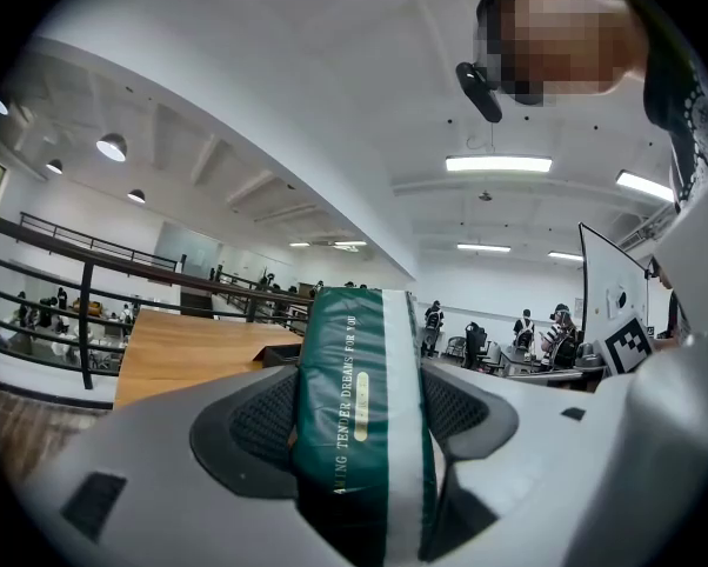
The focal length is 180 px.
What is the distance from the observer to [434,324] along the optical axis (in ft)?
14.023

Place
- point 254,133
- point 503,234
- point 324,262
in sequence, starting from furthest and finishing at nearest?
point 324,262 → point 503,234 → point 254,133

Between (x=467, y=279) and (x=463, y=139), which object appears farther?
(x=467, y=279)

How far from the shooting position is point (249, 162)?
3.493 m

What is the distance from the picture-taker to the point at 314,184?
1757 mm

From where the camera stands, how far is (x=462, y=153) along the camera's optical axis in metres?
2.117

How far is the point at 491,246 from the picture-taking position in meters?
3.319

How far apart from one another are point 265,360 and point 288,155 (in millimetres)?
1749

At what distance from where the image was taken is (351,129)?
2066 mm

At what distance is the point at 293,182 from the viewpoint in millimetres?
1675

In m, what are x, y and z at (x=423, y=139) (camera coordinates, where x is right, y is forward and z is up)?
(1.052, 2.138, 2.200)

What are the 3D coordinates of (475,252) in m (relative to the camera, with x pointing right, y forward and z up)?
(3.503, 4.456, 0.894)

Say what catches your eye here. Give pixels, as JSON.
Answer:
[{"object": "packet", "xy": [365, 405]}]

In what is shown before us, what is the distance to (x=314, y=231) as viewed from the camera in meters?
6.557

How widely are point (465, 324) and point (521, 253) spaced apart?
2602mm

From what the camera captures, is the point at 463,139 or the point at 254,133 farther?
the point at 463,139

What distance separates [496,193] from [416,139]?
1.696 metres

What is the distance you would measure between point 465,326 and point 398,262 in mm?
2795
